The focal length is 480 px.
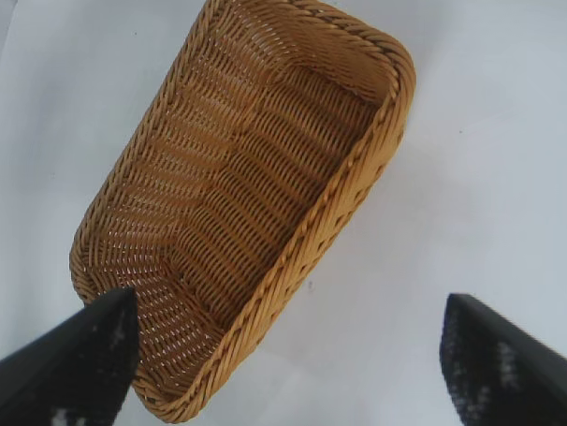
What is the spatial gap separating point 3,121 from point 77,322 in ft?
2.121

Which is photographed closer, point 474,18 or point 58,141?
point 474,18

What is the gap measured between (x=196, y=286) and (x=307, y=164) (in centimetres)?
14.4

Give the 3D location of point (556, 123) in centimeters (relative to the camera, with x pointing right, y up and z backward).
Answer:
(16.8, 5.5, -29.4)

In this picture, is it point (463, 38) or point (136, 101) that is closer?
point (463, 38)

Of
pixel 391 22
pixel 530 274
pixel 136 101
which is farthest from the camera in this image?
pixel 136 101

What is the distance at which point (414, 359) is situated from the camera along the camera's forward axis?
314 millimetres

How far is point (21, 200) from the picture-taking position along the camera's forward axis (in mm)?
584

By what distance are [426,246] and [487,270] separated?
4.0cm

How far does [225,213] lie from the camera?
41.3cm

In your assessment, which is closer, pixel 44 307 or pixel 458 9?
pixel 458 9

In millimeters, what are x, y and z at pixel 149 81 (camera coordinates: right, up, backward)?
(-140, 137, -502)

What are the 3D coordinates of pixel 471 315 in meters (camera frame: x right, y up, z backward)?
(0.041, -0.023, -0.106)

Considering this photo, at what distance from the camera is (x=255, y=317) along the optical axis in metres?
0.299

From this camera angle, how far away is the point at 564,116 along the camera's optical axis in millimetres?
293

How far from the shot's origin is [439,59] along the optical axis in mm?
341

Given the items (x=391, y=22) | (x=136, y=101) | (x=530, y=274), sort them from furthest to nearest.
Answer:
1. (x=136, y=101)
2. (x=391, y=22)
3. (x=530, y=274)

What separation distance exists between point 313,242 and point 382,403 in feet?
0.396

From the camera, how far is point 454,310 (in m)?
0.114

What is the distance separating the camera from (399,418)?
31.4cm

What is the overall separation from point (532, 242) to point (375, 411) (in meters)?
0.148

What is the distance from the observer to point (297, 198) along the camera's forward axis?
14.86 inches

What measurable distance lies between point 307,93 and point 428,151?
112 mm
